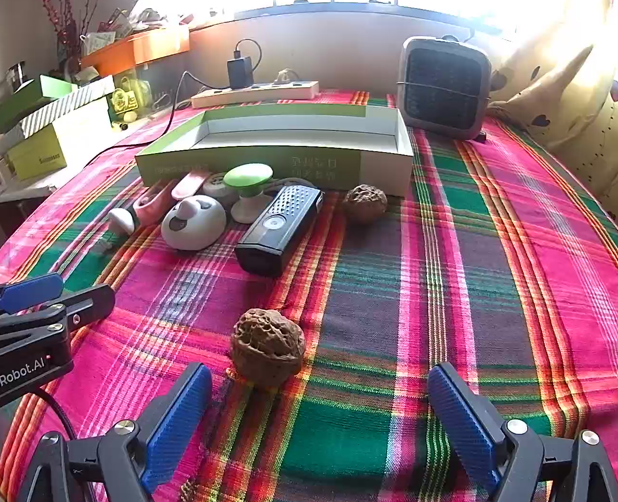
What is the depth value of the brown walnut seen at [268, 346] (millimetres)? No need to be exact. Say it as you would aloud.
one hundred millimetres
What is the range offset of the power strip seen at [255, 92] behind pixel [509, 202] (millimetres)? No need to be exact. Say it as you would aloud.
two hundred eighty-two millimetres
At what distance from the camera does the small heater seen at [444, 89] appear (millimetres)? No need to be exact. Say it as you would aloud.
two hundred ninety-five millimetres
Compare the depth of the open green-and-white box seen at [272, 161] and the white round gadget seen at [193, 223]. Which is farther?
the open green-and-white box
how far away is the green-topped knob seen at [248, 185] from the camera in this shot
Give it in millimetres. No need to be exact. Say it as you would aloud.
one hundred seventy-nine millimetres
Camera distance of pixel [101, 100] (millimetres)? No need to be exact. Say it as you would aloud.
four hundred thirty-six millimetres
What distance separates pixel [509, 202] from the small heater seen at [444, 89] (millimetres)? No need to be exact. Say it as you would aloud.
one hundred seventy-four millimetres
